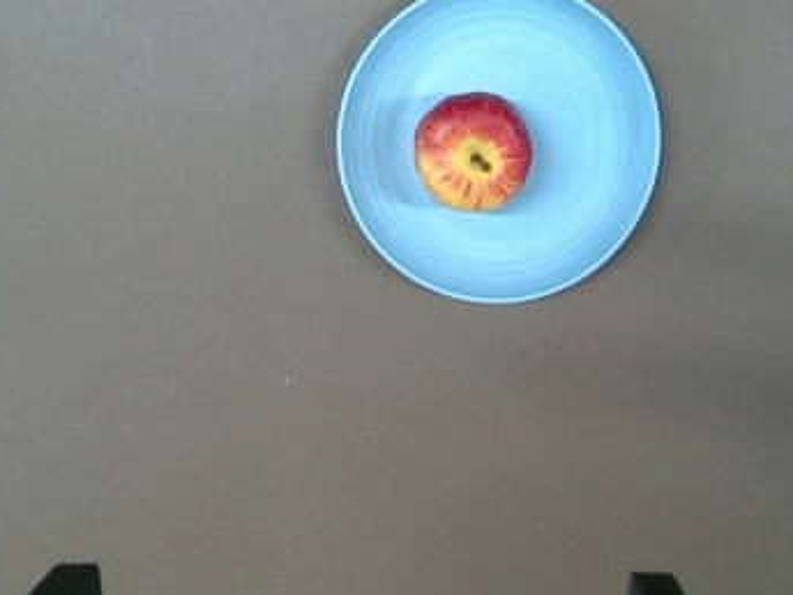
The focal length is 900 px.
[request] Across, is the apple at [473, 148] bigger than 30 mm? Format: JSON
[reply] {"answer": true}
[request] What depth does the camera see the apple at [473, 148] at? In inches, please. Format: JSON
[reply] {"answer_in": 20.2}
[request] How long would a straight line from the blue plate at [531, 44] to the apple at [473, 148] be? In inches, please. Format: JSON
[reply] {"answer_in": 3.6}
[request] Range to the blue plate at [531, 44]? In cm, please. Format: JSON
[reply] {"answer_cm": 55.5}
